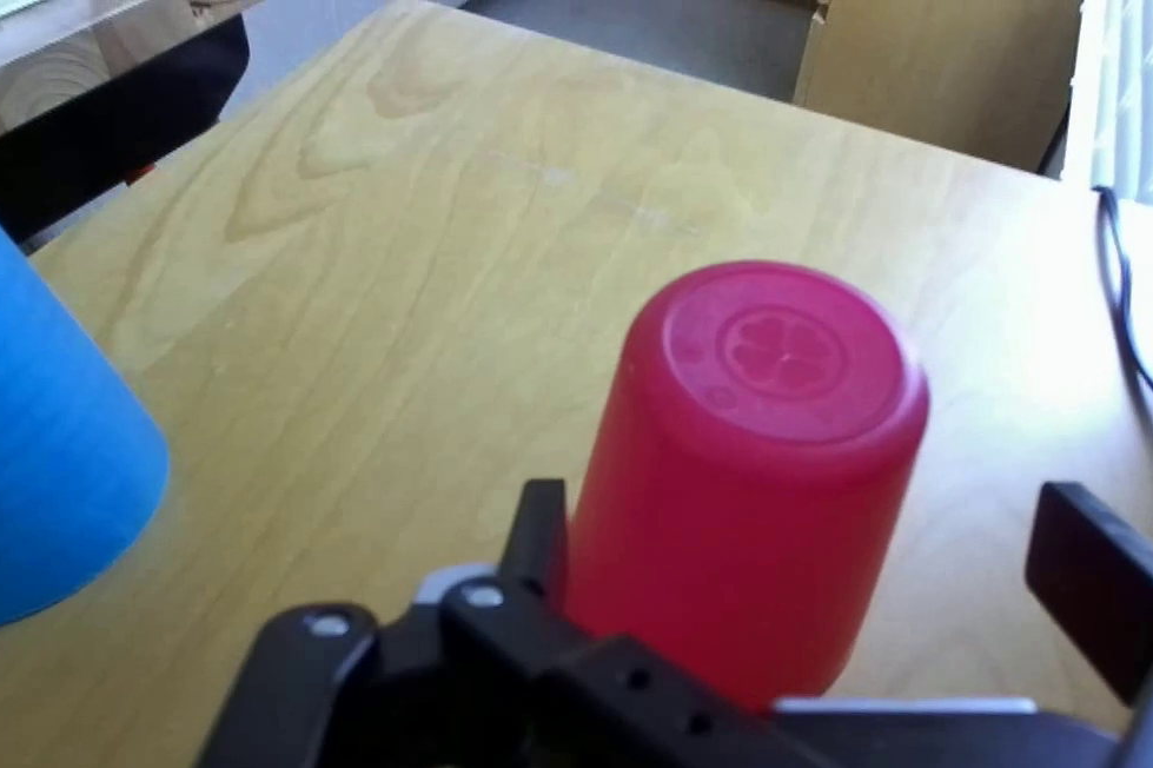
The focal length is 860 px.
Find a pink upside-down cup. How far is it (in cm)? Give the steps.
Position in the image: (749, 520)
Edge pixels: (598, 431), (896, 525)
Size in pixels = sqrt((896 - 598)^2 + (525 - 431)^2) = 312 px
Real size: about 5.8 cm
Depth = focal length * real size / size in pixels = 860 * 5.8 / 312 = 16.0 cm
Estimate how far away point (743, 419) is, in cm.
14.3
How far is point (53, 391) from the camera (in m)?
0.182
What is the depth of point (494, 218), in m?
0.304
